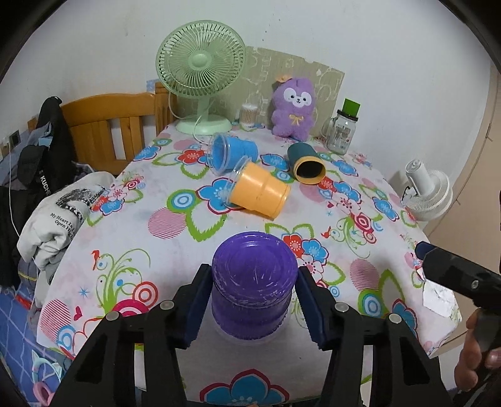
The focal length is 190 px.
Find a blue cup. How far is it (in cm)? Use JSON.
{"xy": [230, 152], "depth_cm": 31.7}
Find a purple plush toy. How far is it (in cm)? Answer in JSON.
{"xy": [293, 108], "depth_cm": 50.8}
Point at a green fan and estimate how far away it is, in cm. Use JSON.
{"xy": [200, 69], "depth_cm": 32.9}
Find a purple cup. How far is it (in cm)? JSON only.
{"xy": [254, 283], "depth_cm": 10.3}
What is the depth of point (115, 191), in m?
0.28
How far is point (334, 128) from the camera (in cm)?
51.8
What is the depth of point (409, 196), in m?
0.65
